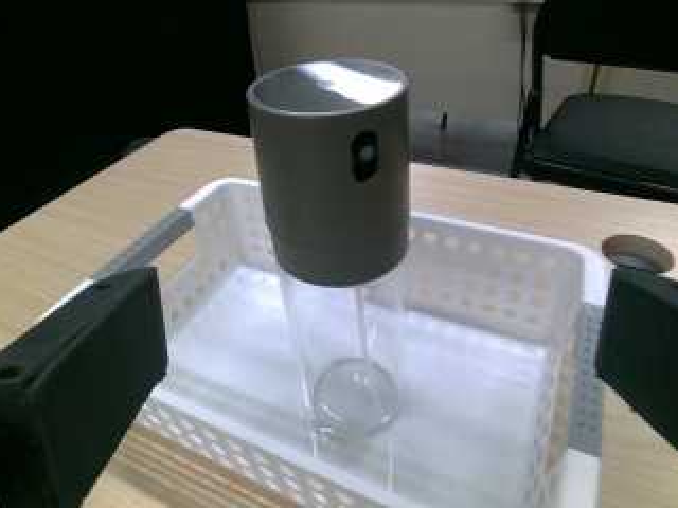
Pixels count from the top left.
- straight-line distance the surface at (327, 263) to the chair near (655, 128): 43.1 inches
- bottle position in the image: (335, 236)
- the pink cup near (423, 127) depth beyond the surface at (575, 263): can't see any pink cup
- the surface at (18, 128) ↔ the surface at (670, 119) distance: 59.1 inches
- viewer distance to the surface at (558, 346): 10.1 inches
- the basket near (513, 263) camera distance: 10.9 inches
